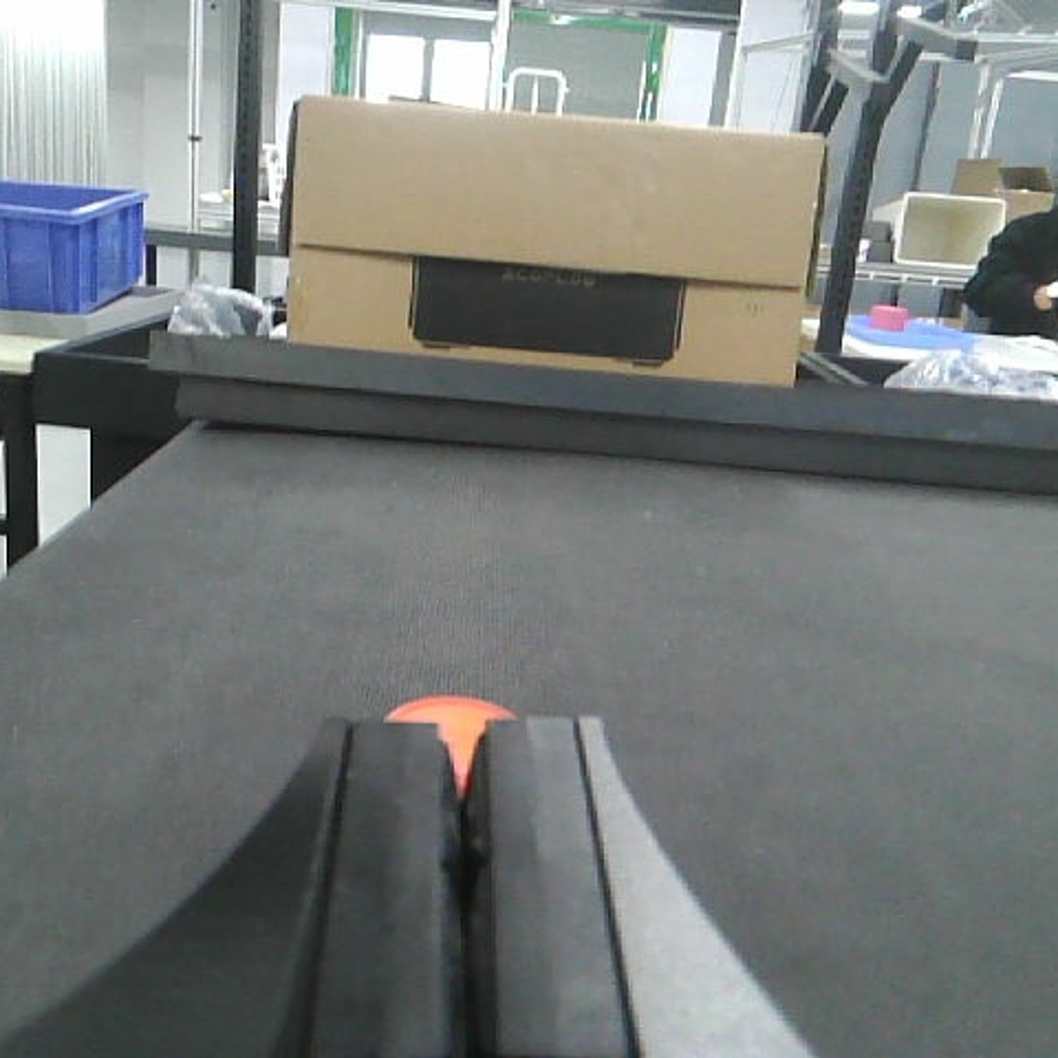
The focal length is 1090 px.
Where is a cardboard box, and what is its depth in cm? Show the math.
Pixel: (591, 243)
Endpoints: (291, 219), (809, 262)
Span in pixels = √((809 - 291)² + (262 - 219)²) = 520 px
Physical span ≈ 44.6 cm
Depth = focal length × physical span / span in pixels = 1090 × 44.6 / 520 = 93.5 cm
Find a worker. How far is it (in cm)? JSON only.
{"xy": [1023, 265], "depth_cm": 245.2}
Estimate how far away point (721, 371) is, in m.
0.951
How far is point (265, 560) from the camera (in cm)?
66.5
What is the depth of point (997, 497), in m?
0.913
